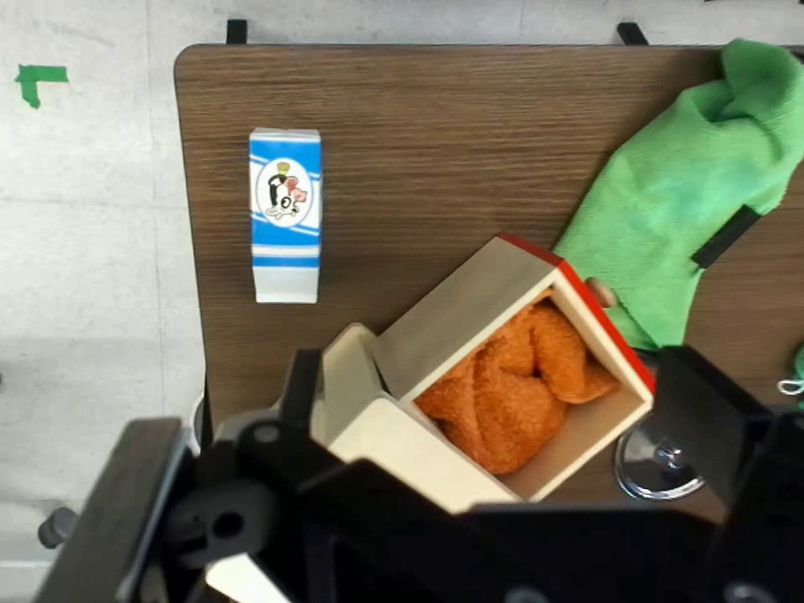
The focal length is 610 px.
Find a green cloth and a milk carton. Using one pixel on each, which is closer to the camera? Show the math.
Green cloth: at (689, 176), depth ≈ 37.4 cm
Milk carton: at (284, 193), depth ≈ 33.2 cm
Compare the depths: 33.2 < 37.4
Answer: milk carton
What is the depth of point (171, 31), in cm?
93.8
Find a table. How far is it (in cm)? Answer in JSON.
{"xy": [440, 159], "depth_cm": 38.0}
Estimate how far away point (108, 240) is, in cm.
102.7
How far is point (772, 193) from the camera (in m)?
0.392
